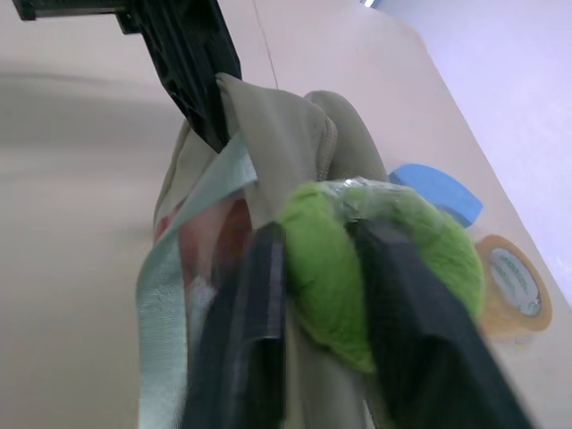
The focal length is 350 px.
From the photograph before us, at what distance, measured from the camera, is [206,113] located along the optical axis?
14.4 cm

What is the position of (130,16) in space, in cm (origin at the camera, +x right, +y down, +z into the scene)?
(-6.2, -8.1, 14.4)

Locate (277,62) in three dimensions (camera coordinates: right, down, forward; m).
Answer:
(-0.005, -0.196, 0.454)

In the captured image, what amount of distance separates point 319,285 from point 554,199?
2.301ft

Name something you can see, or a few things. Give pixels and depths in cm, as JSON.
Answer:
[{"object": "green plush keychain", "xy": [326, 268], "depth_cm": 8.4}]

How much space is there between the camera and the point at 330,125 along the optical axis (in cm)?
13.3

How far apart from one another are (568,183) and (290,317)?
708 millimetres

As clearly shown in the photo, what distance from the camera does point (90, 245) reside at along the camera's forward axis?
22.5 cm

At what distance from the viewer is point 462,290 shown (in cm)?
9.2

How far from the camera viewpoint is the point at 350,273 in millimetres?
83

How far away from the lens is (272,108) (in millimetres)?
128

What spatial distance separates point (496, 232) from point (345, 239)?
0.475 metres

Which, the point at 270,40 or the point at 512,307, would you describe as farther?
the point at 270,40

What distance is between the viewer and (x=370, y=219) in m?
0.094

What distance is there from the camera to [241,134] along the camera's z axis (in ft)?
0.435

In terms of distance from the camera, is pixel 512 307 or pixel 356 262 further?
pixel 512 307

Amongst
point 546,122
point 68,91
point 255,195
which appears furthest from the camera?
point 546,122

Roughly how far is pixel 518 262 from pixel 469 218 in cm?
7.4
